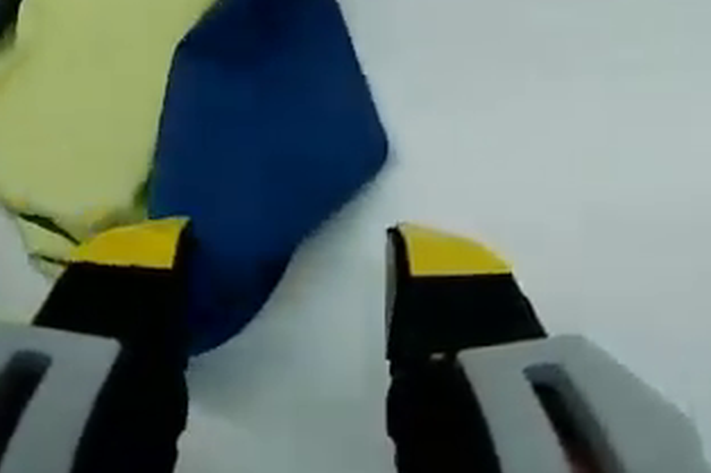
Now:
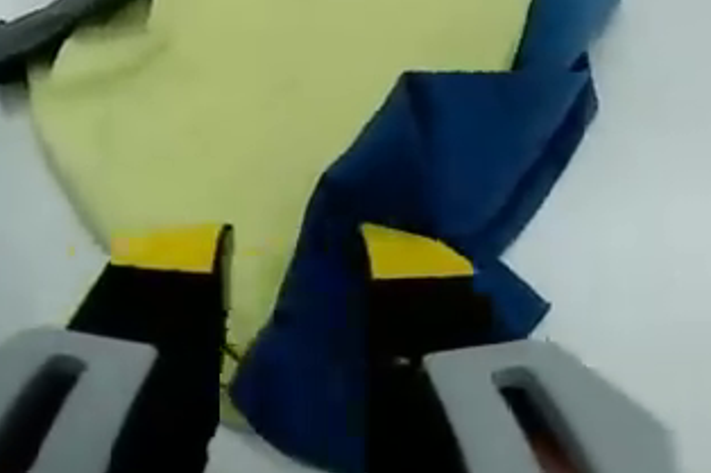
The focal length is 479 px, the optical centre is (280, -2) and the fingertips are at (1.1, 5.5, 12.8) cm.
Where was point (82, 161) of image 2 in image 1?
out of view
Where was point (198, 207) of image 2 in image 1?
[71, 177]
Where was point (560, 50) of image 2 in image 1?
out of view
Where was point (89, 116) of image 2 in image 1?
out of view
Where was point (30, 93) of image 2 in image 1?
out of view
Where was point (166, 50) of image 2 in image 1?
[29, 59]
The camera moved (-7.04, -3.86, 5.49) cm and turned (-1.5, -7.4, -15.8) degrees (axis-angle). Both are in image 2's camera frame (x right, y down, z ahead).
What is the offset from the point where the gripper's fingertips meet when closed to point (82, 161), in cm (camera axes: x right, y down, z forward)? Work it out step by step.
Same point in image 1: out of view, so can't triangulate
Depth ≈ 19.3 cm
Right of the camera ≈ -8.9 cm
Down from the camera ≈ 7.3 cm
Offset = (right, down, depth) − fingertips = (-8.9, 7.3, 19.3) − (1.1, 5.5, 12.8) = (-10.0, 1.8, 6.5) cm
Would closing now pinch that exact spot? no
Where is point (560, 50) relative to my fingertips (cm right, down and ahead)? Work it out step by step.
Same point in image 1: out of view, so can't triangulate
Depth ≈ 14.9 cm
Right of the camera ≈ 10.0 cm
Down from the camera ≈ 1.9 cm
Offset = (right, down, depth) − fingertips = (10.0, 1.9, 14.9) − (1.1, 5.5, 12.8) = (8.9, -3.6, 2.1) cm
Would closing now pinch that exact spot? no
